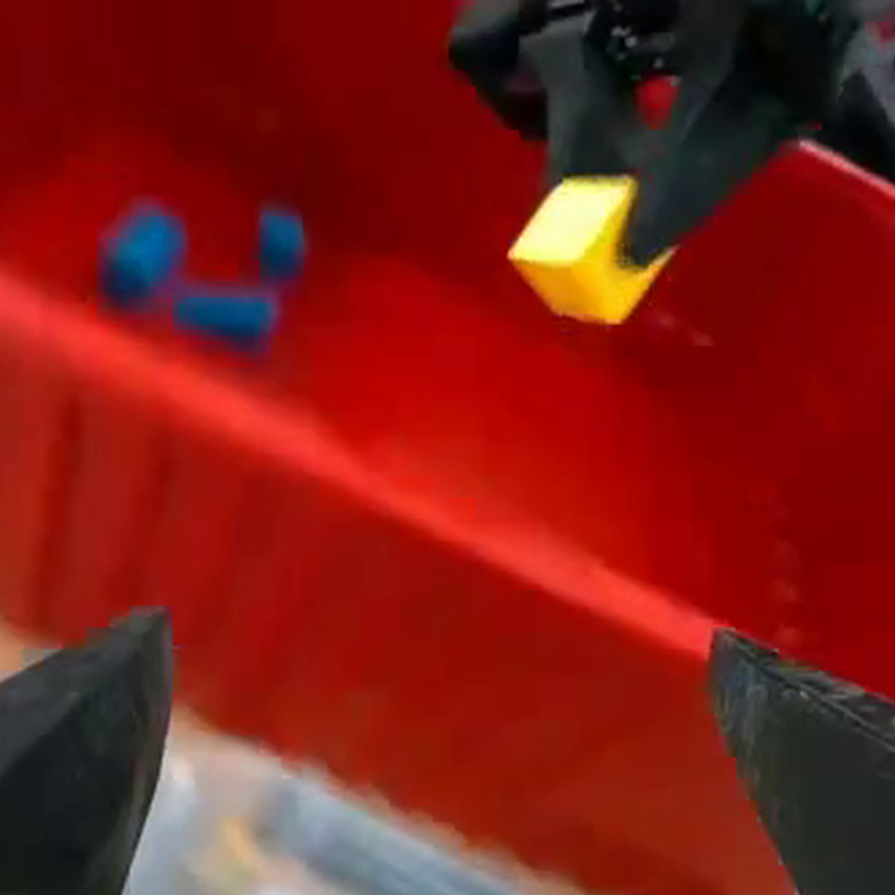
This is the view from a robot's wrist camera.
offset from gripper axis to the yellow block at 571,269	Right 0.06 m, up 0.03 m.
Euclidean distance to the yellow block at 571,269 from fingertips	0.21 m.
